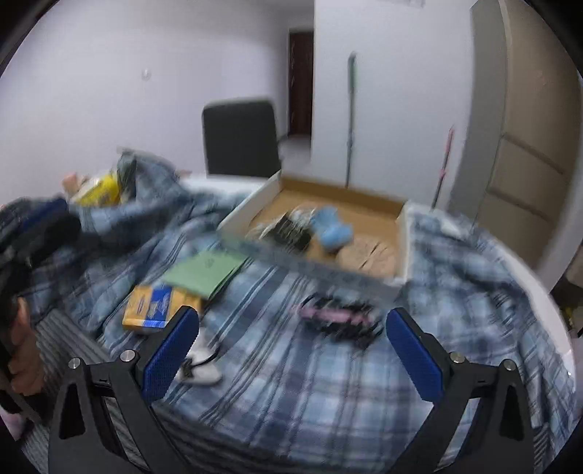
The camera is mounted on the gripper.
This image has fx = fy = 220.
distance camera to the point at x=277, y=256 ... 26.7 cm.
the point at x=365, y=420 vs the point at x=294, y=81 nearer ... The point at x=365, y=420.
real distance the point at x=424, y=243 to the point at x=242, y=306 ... 28.2 cm.
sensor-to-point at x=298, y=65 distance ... 301.2 cm.
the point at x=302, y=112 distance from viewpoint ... 355.4 cm.
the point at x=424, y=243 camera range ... 30.8 cm.
